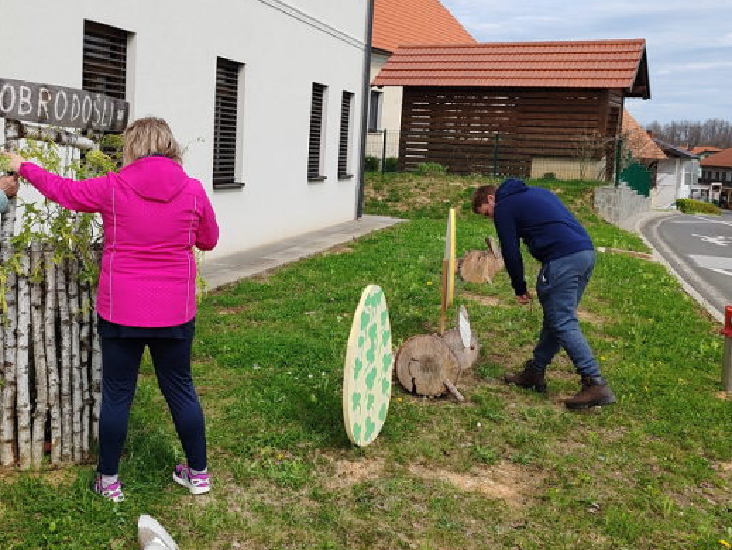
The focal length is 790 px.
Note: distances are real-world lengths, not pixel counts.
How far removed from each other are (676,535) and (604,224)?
15274mm

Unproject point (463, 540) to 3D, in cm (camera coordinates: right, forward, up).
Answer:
(42, 364, -117)

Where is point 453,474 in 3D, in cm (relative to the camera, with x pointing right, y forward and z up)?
(46, 436, -106)

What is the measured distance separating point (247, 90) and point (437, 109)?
12526 mm

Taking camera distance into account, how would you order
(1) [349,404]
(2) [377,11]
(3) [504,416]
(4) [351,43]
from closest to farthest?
(1) [349,404], (3) [504,416], (4) [351,43], (2) [377,11]

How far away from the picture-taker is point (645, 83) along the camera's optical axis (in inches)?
1008

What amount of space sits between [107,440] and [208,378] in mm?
1905

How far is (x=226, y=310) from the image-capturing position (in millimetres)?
7379

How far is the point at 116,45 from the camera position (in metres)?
7.67

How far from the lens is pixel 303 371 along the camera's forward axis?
18.4ft

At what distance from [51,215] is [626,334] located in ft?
18.1

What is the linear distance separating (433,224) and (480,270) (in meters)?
8.39

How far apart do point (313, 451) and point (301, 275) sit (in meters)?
4.82

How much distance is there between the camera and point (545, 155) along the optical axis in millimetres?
21559

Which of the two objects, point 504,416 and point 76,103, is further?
point 504,416

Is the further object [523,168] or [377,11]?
[377,11]

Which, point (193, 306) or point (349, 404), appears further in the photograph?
point (349, 404)

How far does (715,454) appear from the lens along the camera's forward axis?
4.93 metres

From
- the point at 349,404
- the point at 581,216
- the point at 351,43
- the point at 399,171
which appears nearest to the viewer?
the point at 349,404

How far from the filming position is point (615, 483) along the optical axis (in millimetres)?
4395

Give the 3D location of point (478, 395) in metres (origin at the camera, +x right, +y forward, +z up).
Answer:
(0.77, 5.61, -0.83)

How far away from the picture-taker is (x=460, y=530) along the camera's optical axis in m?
3.72

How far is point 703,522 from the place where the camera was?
3981 millimetres
